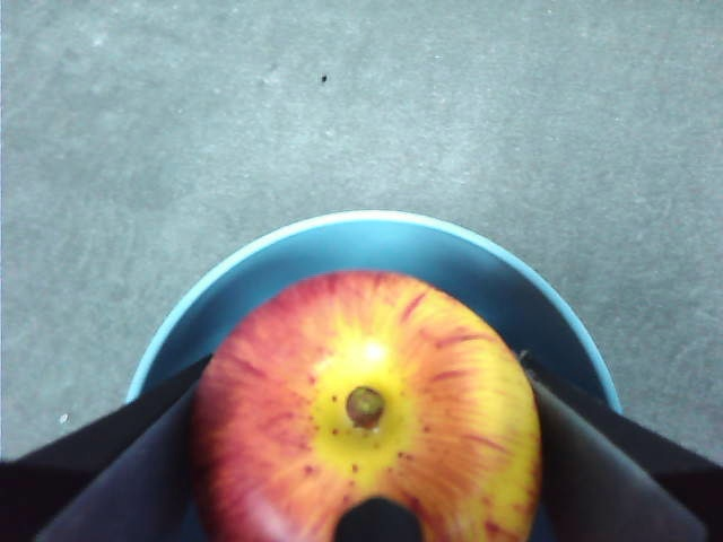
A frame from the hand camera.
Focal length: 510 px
What's the difference between how far the spot at <382, 136> is and how far the apple near <368, 412> is from the camera?

12.9 cm

How far is the apple near <368, 412> located from the spot at <382, 136>?

15.2 cm

How far does the camera sit from the spot at <672, 29>?

22.7 cm

